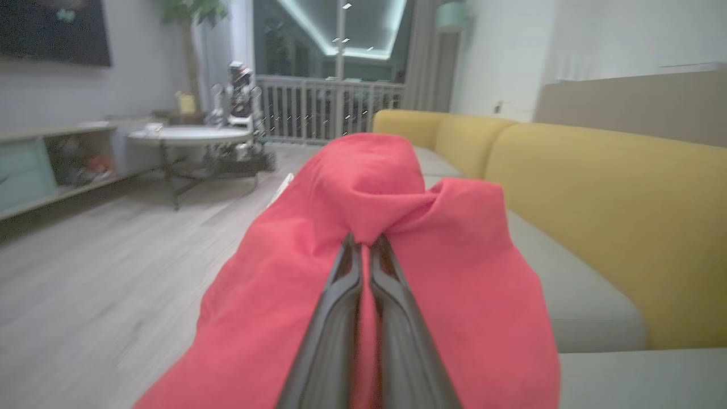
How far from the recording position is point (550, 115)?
150.3 cm

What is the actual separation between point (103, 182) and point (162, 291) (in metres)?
1.246

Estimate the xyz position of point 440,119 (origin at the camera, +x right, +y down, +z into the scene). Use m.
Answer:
(0.733, -0.712, 2.566)

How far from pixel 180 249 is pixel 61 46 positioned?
5.197 ft

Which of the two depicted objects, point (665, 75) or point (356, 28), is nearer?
point (665, 75)

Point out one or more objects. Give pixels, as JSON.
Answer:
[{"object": "red garment", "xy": [398, 226]}]

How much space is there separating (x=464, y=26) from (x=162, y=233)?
3.173m

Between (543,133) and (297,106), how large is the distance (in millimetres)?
3159

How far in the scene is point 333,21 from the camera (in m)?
3.391

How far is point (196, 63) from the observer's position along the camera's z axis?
2.786m

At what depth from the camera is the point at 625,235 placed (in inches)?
26.32

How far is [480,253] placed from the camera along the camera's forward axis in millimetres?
118

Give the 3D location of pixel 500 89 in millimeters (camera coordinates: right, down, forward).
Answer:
(1068, -820, 2102)

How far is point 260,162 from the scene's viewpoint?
8.827ft

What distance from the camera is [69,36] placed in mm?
1652

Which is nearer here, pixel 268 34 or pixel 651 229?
pixel 651 229

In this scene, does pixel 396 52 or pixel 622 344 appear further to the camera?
pixel 396 52

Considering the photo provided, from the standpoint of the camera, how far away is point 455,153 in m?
2.021
